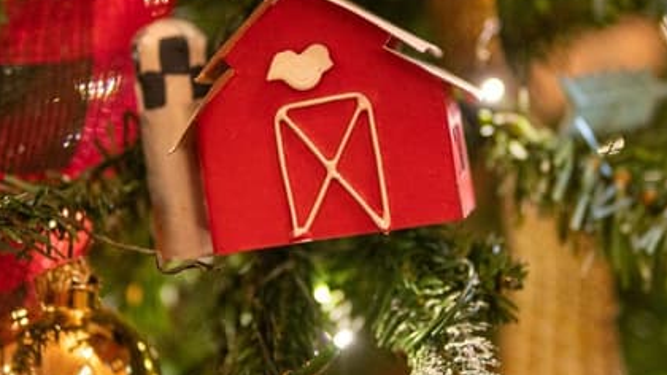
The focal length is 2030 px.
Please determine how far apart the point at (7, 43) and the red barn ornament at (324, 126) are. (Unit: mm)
141 millimetres.
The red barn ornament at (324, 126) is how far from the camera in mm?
592 millimetres.
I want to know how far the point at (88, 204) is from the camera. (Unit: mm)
612 millimetres.
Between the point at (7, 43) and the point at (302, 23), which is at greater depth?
The point at (7, 43).
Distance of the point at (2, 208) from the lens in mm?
593 millimetres.
